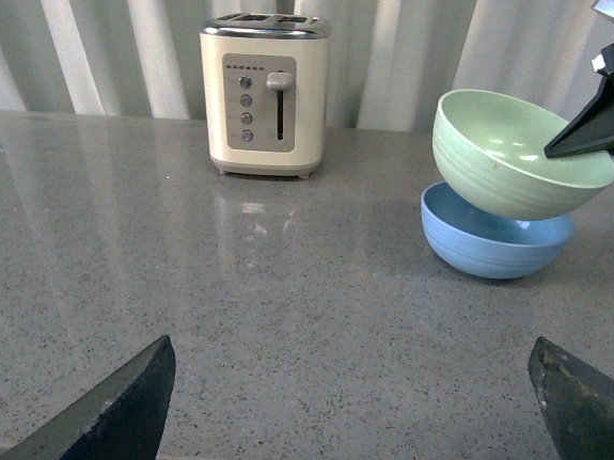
The gap between the jaw tips and the green bowl at (490, 136) is about 14.8 inches.
The forward offset of the blue bowl at (485, 244) from the gripper's fingertips along the gripper's pointing direction is 8.8 inches.
The horizontal offset in the image from the tool tip to the blue bowl at (485, 244) is 5.2 inches right.
